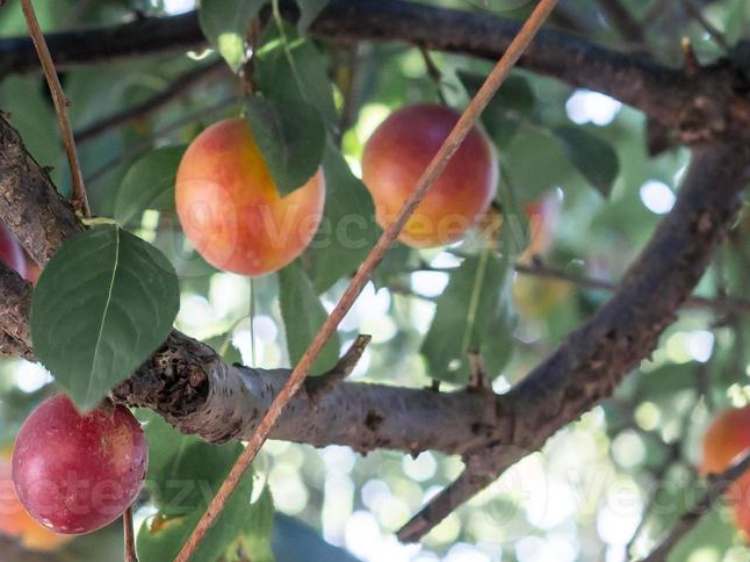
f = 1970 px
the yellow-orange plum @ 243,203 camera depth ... 58.4 centimeters
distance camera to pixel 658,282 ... 65.3 centimeters
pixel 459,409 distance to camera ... 58.9 centimeters
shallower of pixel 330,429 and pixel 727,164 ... Pixel 330,429
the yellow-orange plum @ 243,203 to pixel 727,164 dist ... 20.6 centimeters
